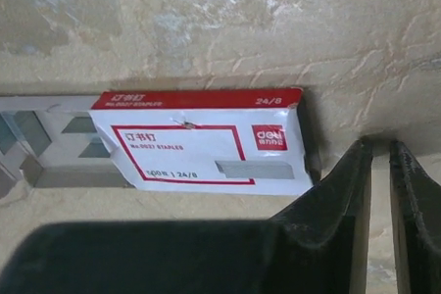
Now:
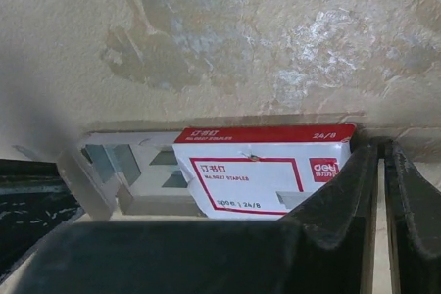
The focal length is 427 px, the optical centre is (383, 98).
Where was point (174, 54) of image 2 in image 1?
[29, 11]
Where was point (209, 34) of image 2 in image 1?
out of view
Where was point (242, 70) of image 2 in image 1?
[111, 20]
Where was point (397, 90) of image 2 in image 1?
[286, 22]
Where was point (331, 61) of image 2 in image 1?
out of view
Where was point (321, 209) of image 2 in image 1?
on the gripper
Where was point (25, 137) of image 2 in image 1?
out of view
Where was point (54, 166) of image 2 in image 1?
out of view
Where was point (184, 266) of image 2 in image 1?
on the gripper
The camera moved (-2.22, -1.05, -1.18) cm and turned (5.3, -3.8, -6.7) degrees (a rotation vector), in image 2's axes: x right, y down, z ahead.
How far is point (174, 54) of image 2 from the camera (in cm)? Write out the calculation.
Same point in image 1: (29, 11)
Lens distortion: too large to triangulate
Depth ≈ 14.7 cm
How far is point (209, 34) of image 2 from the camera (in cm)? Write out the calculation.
Same point in image 1: out of view, so can't triangulate
Depth ≈ 14.1 cm
